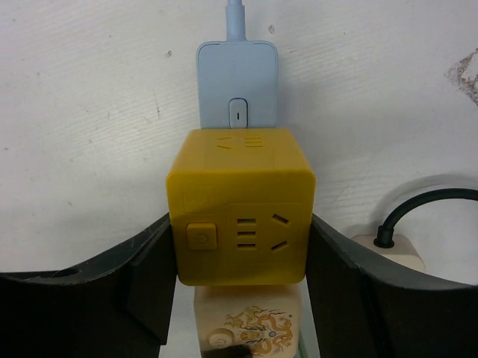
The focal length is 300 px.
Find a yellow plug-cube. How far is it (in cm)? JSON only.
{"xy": [241, 184], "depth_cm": 11.5}
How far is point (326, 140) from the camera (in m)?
0.21
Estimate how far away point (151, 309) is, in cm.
10.0
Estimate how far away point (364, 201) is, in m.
0.22
